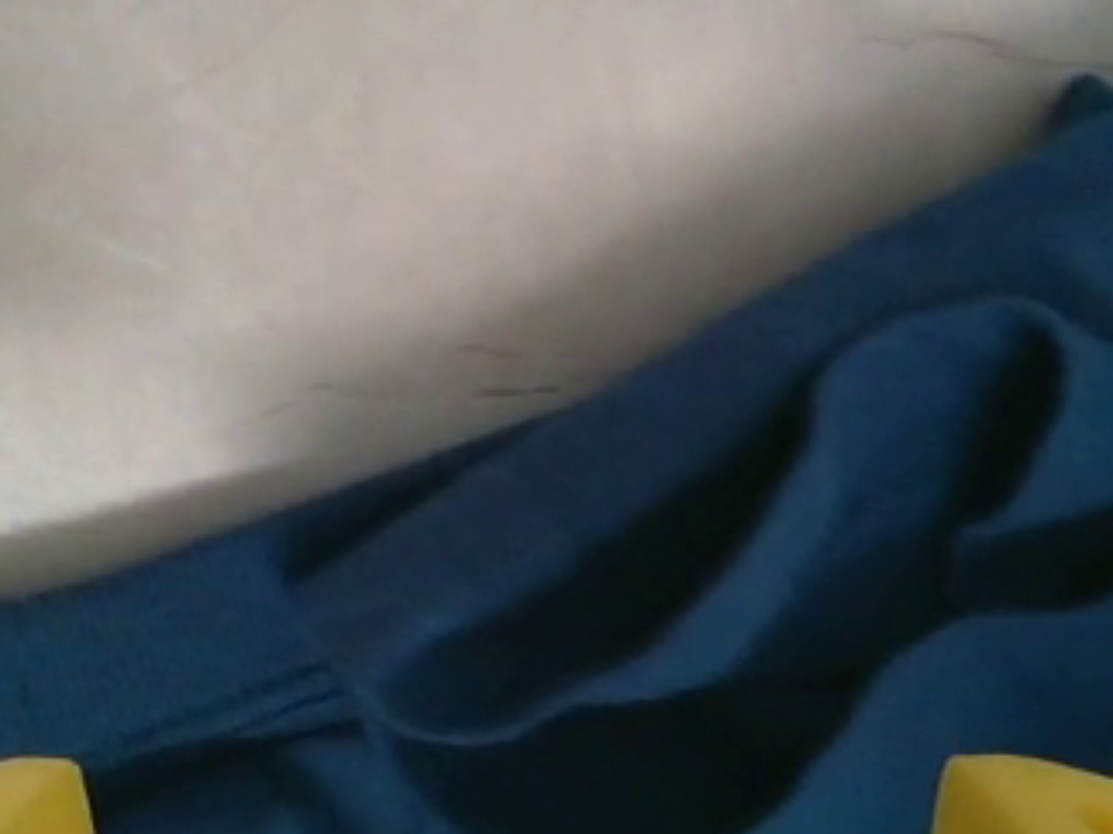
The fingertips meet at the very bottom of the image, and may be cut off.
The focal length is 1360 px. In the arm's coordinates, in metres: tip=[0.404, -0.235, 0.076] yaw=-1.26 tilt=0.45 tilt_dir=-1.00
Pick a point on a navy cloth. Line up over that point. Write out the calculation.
Navy cloth: at (515, 763)
Spot straight below the gripper: (303, 533)
Gap right in the picture ~ 0.019 m
Gap up in the picture ~ -0.028 m
Picture right, in the arm's axes = (cos(yaw), sin(yaw)) = (cos(-1.26), sin(-1.26)) = (0.306, -0.952)
Picture up, in the arm's axes = (-sin(yaw), cos(yaw)) = (0.952, 0.306)
Move = gap right * picture right + gap up * picture up = 0.019 * (0.306, -0.952) + (-0.028) * (0.952, 0.306) = (-0.021, -0.027) m
Target = tip + move = (0.404, -0.235) + (-0.021, -0.027) = (0.383, -0.262) m
Distance to move = sqrt((-0.021)**2 + (-0.027)**2) = 0.034 m
Lined up before moving (within 0.02 m)? 0.034 >= 0.02, so no
